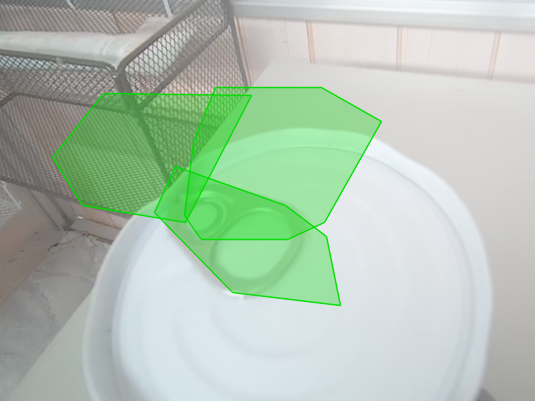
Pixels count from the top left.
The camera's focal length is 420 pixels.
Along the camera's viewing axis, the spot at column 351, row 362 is 2.8 inches out.
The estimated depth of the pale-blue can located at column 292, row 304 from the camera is 3.2 inches.
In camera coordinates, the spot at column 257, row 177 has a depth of 4.0 inches.
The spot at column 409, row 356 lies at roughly 2.8 inches from the camera.
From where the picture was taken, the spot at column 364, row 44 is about 12.8 inches away.
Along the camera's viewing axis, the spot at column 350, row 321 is 3.0 inches out.
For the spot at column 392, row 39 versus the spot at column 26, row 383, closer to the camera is the spot at column 26, row 383.
